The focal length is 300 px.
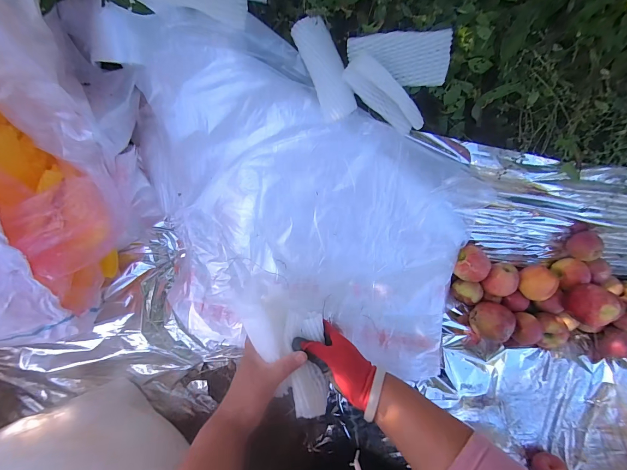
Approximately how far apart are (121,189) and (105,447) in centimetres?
40.1

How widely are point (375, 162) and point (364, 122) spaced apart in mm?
80

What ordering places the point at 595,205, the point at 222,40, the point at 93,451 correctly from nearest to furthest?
the point at 93,451
the point at 222,40
the point at 595,205

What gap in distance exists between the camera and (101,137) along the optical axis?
1.502 ft

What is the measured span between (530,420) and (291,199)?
709 millimetres

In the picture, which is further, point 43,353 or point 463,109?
point 43,353

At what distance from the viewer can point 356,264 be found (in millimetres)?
646

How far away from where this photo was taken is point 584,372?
672mm

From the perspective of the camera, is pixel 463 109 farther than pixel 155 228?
No

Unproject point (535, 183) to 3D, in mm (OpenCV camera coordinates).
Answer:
(395, -92, 541)

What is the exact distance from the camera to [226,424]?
391 millimetres

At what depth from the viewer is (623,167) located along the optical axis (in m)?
0.547

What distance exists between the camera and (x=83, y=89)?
49.0 centimetres

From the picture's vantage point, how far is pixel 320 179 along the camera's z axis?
23.47 inches

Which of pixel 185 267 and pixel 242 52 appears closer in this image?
pixel 242 52

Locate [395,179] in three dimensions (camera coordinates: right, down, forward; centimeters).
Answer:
(15.8, -10.7, 58.3)

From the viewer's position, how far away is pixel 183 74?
495 millimetres

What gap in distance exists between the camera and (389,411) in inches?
15.75

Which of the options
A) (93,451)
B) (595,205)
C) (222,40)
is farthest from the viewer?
(595,205)

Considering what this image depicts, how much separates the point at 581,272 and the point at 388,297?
41.8 centimetres

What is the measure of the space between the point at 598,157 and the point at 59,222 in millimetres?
891

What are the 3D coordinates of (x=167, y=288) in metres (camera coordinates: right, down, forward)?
(-0.309, 0.113, 0.645)

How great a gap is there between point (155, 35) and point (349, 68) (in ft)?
0.972
